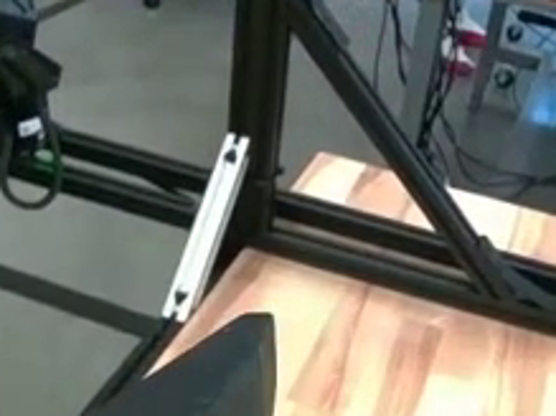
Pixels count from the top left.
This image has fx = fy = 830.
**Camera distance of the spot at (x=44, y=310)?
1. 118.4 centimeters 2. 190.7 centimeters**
2.

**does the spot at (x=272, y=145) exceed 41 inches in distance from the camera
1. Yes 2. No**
2.

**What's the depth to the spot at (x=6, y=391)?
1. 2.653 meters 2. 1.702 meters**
2.

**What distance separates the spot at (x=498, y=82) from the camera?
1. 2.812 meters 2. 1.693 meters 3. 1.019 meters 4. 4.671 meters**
1.

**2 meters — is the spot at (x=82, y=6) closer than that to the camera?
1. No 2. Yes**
1.

